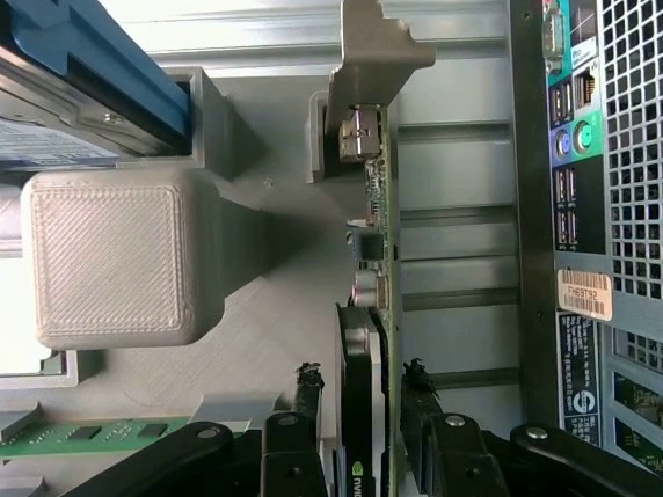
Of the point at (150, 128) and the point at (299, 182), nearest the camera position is the point at (150, 128).
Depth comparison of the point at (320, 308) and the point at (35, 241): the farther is the point at (320, 308).
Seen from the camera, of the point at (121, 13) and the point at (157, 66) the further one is the point at (121, 13).
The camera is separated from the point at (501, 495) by 75 mm.
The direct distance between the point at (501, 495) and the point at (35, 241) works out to 86 mm.
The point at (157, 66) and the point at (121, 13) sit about 100 mm from each other.
